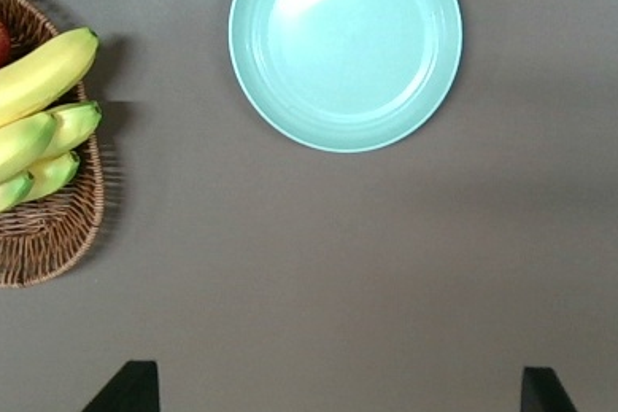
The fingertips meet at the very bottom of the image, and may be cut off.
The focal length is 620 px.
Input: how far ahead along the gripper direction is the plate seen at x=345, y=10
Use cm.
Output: 39 centimetres
